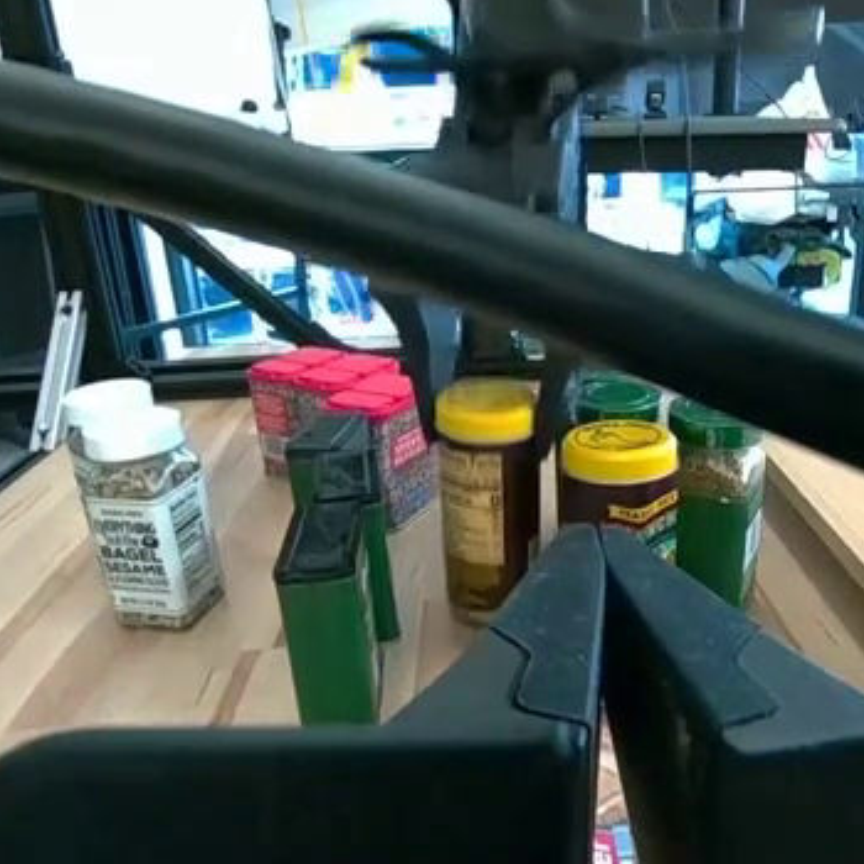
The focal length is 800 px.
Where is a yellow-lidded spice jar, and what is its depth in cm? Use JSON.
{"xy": [490, 472], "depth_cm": 35.5}
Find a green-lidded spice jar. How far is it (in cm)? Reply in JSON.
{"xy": [324, 569], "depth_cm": 22.6}
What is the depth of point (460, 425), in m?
0.353
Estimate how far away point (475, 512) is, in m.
0.364
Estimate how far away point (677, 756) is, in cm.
6.7
